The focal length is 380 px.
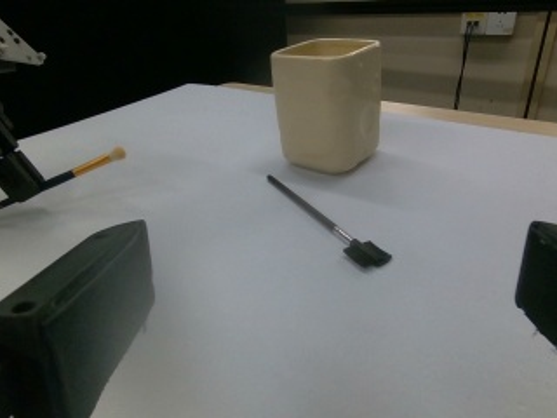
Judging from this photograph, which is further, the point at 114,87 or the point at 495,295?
the point at 114,87

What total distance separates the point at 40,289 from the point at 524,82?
62.31 inches

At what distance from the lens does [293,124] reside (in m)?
0.357

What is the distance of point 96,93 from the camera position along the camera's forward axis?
1027 millimetres

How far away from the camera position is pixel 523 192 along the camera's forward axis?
30.0 centimetres

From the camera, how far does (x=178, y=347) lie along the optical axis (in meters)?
0.216

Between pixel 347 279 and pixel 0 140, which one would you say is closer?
pixel 347 279

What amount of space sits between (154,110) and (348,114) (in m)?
0.405

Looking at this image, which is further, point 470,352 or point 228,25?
point 228,25

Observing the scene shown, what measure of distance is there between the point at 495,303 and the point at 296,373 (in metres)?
0.120

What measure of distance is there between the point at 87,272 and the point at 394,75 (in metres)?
1.680

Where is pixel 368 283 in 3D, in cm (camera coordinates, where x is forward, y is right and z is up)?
(23.8, 5.7, -4.7)

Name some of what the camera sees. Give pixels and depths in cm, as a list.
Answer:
- cup (328, 103): 31.9 cm
- flat brush (326, 225): 29.7 cm

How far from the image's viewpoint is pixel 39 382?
0.189ft

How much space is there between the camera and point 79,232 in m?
0.332

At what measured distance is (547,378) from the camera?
17.0 centimetres

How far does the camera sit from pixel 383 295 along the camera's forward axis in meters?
0.227

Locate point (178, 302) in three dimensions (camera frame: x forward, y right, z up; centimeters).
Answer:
(24.7, -6.4, -6.0)
